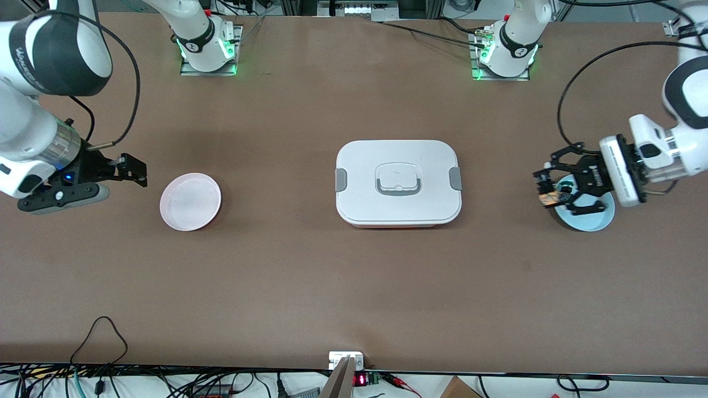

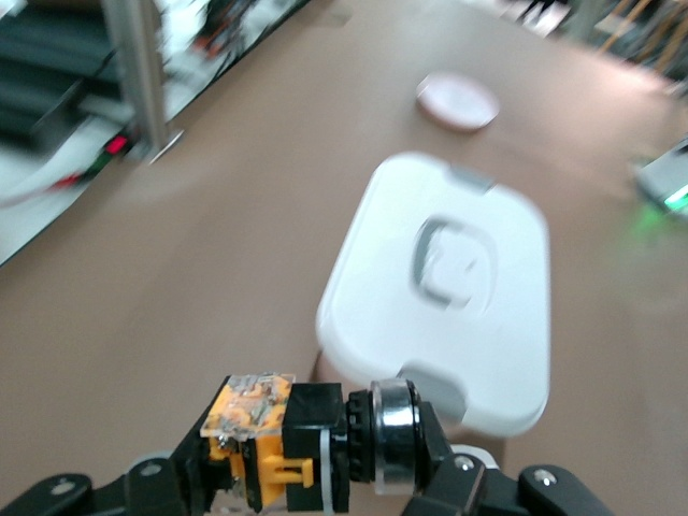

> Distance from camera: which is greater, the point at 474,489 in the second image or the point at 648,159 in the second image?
the point at 648,159 in the second image
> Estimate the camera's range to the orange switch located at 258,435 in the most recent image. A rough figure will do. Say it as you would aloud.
twelve centimetres
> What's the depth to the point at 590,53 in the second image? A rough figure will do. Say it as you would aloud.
one hundred forty-six centimetres
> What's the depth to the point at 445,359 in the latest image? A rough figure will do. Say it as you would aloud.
thirty-nine centimetres
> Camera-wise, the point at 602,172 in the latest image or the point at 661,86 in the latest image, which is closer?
the point at 602,172 in the latest image
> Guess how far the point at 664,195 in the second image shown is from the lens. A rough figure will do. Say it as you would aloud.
ninety-three centimetres
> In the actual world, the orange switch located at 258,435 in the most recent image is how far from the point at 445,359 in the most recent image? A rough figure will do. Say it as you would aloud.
thirty centimetres
